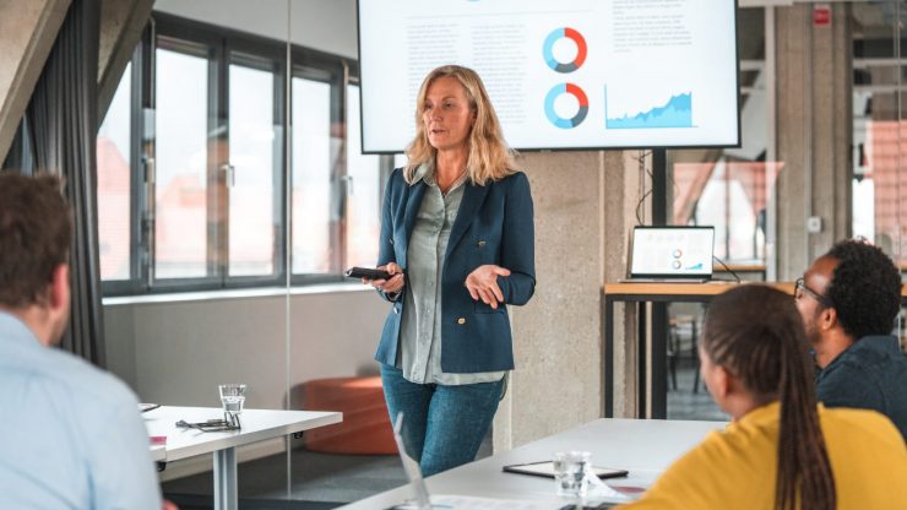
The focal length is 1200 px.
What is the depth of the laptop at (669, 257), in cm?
500.8
